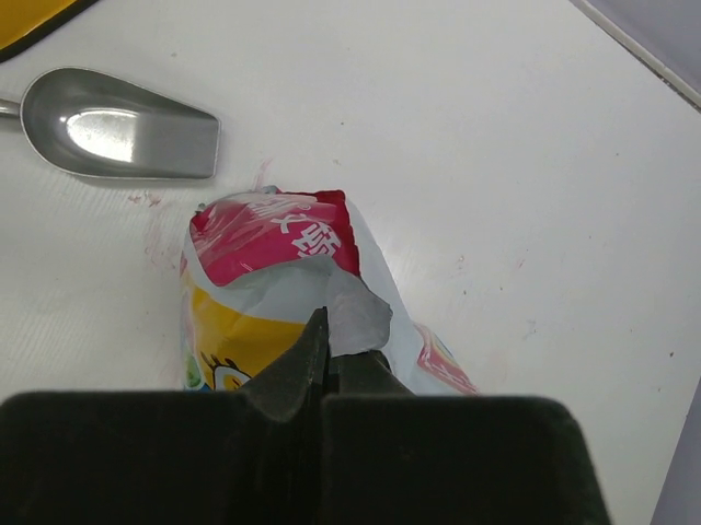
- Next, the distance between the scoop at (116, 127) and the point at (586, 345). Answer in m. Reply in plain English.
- I get 0.591 metres.
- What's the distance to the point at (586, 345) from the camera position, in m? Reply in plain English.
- I'd say 0.563 metres.
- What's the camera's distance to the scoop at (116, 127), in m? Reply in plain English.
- 0.359 metres from the camera.
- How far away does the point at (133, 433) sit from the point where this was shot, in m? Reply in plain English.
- Approximately 0.032 metres.
